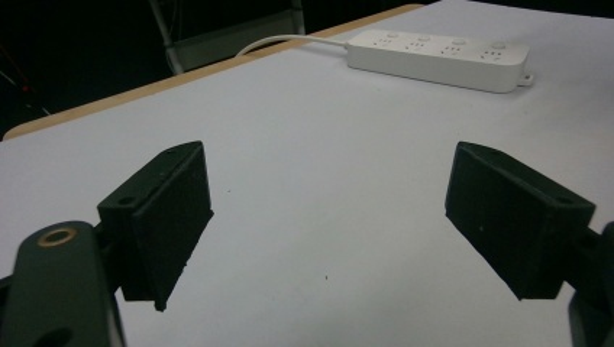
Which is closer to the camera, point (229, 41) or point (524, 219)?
point (524, 219)

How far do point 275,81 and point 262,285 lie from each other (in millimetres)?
304

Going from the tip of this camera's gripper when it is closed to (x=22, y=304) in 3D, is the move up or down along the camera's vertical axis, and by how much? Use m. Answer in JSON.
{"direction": "down", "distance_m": 0.019}

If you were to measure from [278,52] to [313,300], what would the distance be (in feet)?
1.444

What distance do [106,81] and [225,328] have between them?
75.53 inches

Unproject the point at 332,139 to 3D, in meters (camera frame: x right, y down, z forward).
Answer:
(0.024, -0.033, 0.305)

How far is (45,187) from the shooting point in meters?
0.299

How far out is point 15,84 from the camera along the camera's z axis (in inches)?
58.74

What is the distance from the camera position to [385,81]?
1.268 feet

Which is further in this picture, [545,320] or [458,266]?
[458,266]

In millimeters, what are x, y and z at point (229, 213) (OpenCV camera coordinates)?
(-60, 31, 243)

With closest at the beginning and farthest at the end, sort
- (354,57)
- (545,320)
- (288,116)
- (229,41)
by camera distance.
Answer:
(545,320) < (288,116) < (354,57) < (229,41)

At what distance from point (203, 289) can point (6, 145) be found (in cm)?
37.2

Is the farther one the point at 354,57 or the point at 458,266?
the point at 354,57

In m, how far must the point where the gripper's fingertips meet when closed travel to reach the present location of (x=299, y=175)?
0.158

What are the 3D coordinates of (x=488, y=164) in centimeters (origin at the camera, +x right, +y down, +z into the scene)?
(5.0, -0.3, 8.7)

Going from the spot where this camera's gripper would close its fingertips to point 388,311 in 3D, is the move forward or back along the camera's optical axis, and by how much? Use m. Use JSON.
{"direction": "forward", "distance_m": 0.059}

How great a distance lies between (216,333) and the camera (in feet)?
0.565

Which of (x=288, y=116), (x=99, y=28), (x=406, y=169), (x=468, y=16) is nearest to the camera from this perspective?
(x=406, y=169)

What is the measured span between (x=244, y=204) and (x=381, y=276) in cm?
11.9

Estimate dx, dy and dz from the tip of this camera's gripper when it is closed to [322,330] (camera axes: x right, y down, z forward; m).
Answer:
(-0.002, 0.082, 0.055)

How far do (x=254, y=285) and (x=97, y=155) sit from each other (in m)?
0.253

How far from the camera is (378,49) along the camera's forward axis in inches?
15.27

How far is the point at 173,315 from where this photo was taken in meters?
0.183

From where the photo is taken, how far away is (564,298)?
165 mm

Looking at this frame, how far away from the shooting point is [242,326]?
17.3 centimetres

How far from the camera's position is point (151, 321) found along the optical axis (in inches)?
7.15
